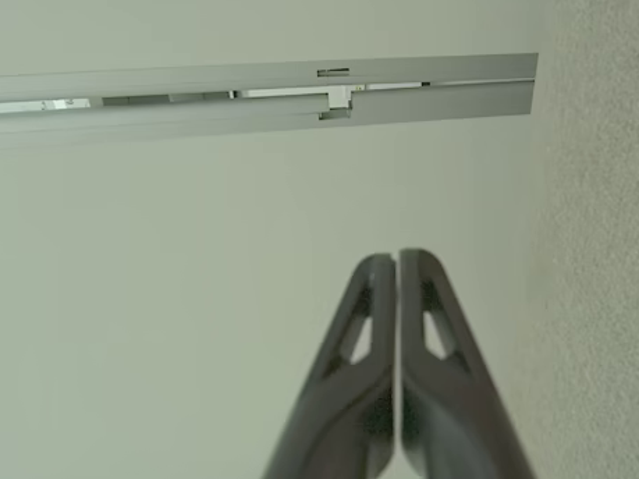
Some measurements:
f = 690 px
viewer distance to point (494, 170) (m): 0.76
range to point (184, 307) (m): 0.83
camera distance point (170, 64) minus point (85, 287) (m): -0.13
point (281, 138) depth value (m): 0.73
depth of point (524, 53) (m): 0.69
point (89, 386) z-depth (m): 0.89
